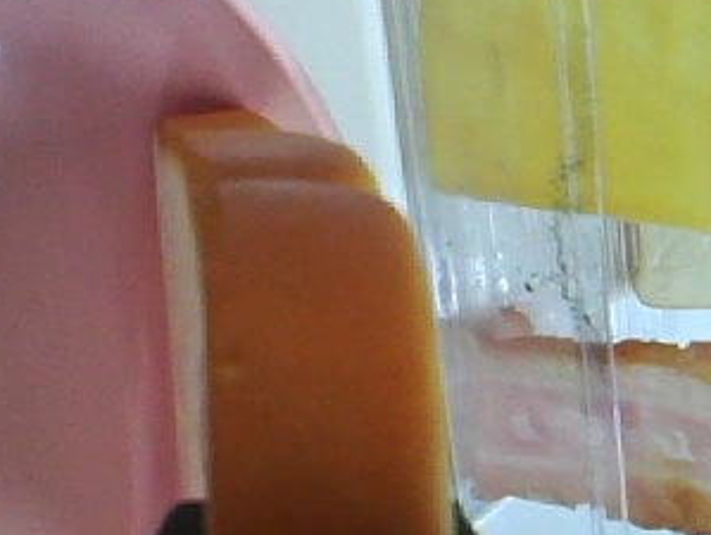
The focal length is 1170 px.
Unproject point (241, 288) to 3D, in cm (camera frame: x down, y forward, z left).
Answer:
(0.2, 8.8, 0.9)

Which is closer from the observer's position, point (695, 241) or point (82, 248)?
point (82, 248)

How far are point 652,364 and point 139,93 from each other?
123 mm

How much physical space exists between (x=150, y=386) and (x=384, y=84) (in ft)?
0.311

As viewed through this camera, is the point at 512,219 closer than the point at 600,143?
No

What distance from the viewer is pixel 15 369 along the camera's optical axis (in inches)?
7.41

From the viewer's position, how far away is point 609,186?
238mm

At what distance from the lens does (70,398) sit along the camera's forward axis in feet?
0.646

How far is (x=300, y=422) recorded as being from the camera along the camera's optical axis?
3.33 inches

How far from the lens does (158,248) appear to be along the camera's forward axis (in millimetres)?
205

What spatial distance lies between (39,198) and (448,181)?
0.111m

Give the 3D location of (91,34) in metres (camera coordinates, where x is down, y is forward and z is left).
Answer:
(-0.036, 0.181, 0.041)

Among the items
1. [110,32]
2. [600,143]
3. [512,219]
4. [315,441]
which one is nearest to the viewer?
[315,441]

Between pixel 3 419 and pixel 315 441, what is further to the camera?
pixel 3 419

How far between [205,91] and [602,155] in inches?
3.40

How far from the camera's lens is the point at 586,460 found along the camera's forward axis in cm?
26.6

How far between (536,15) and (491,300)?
0.068 m

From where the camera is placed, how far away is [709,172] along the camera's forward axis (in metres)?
0.221

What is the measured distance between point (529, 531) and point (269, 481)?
0.719 feet

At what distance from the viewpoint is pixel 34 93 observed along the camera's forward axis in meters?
0.182

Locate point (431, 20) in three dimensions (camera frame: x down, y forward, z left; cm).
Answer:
(-5.4, 25.9, -1.7)

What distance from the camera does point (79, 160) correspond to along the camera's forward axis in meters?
0.190

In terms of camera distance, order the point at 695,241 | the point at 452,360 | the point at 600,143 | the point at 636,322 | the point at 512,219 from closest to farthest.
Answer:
the point at 600,143
the point at 512,219
the point at 452,360
the point at 695,241
the point at 636,322
